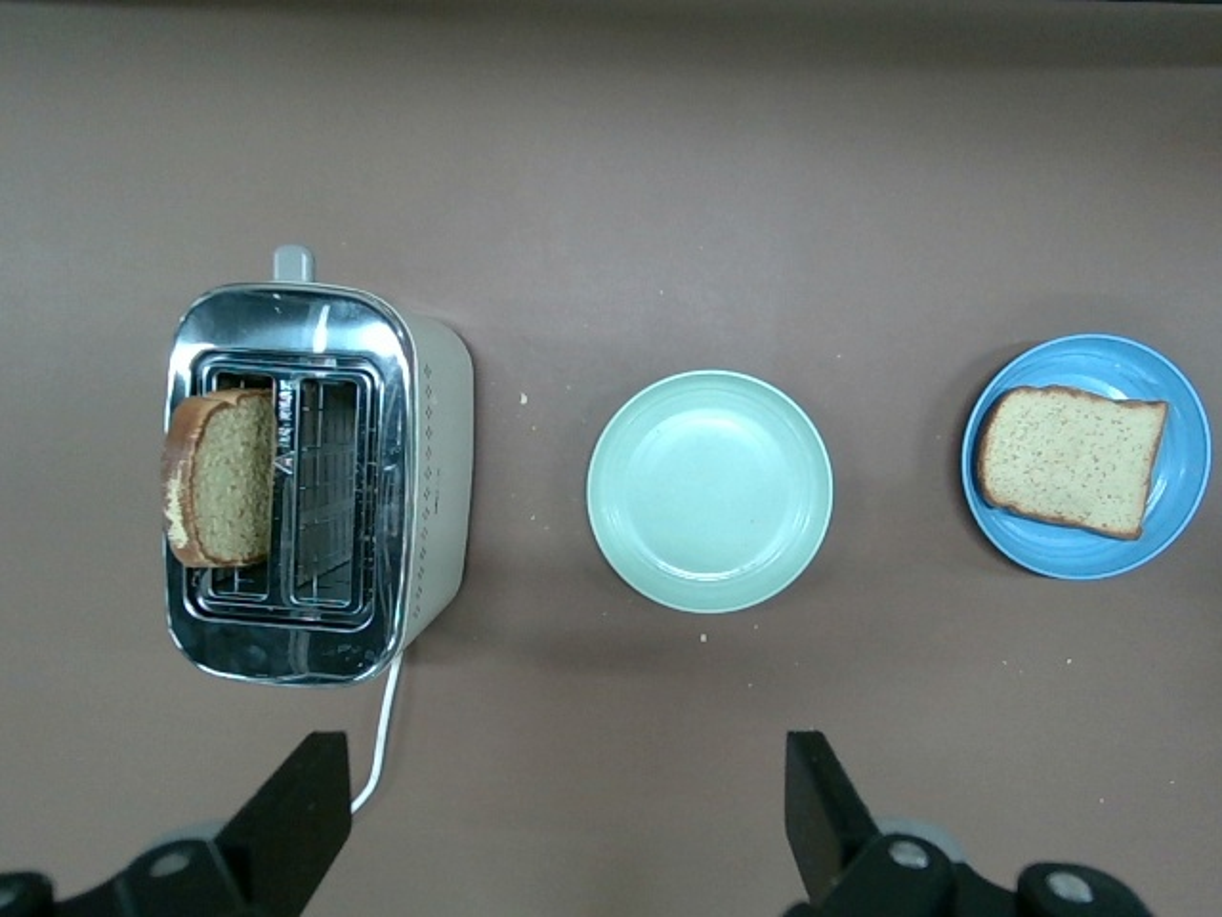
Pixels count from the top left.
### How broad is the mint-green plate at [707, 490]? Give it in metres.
0.200

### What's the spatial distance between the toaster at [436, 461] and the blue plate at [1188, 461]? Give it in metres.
0.591

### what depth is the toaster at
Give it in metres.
0.500

